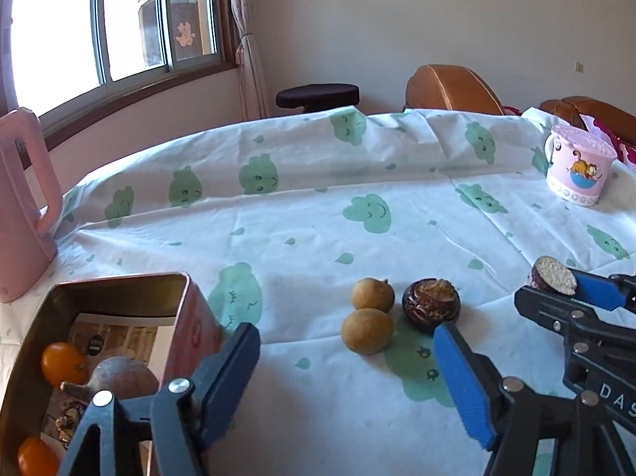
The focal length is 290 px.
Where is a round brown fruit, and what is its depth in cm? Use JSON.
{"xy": [368, 328], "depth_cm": 15.0}
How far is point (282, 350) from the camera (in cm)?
16.2
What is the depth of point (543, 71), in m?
1.692
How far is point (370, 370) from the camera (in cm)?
15.1
